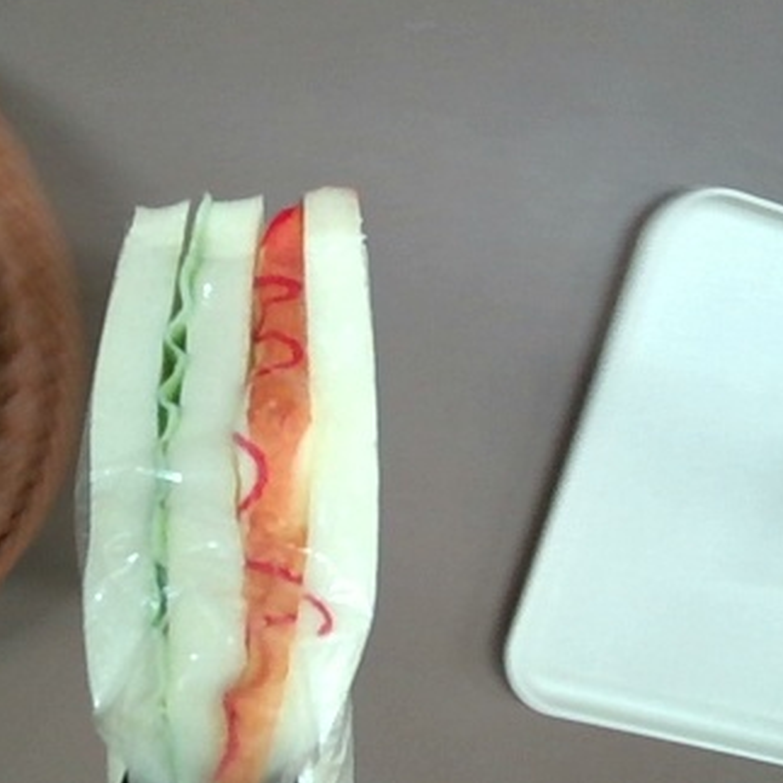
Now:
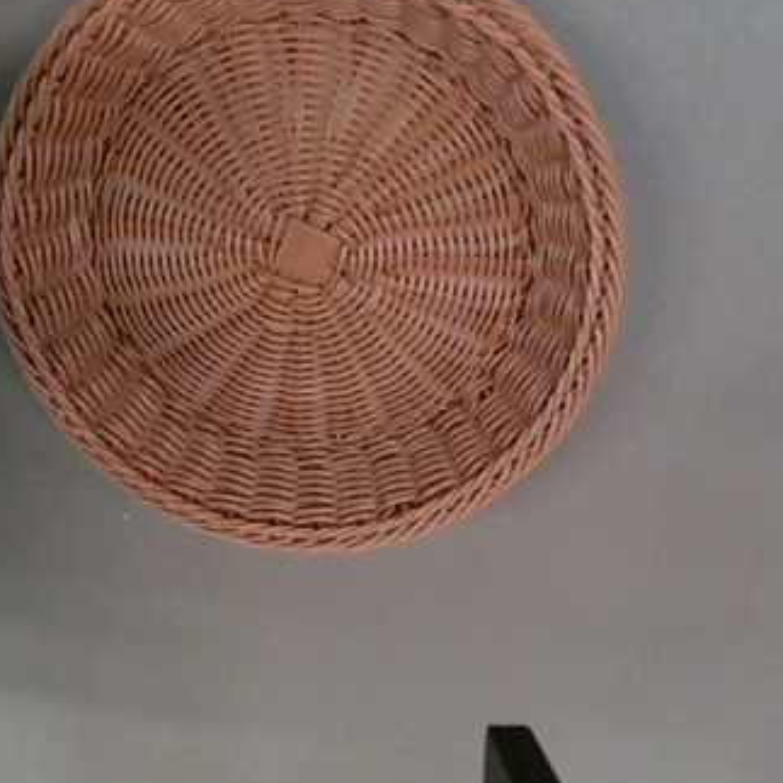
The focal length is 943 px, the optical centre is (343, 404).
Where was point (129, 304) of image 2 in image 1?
out of view
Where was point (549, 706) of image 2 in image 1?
out of view
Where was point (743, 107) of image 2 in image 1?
hidden
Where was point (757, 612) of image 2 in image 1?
out of view
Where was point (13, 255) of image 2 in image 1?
out of view
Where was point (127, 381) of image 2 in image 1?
out of view
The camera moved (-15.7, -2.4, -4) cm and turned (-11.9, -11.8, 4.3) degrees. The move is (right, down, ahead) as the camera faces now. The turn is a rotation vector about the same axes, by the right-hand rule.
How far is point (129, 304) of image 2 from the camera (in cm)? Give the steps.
Same point in image 1: out of view, so can't triangulate
Depth by eye ≈ 48.8 cm
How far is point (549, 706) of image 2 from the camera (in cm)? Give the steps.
Same point in image 1: out of view, so can't triangulate
Depth by eye ≈ 58.3 cm
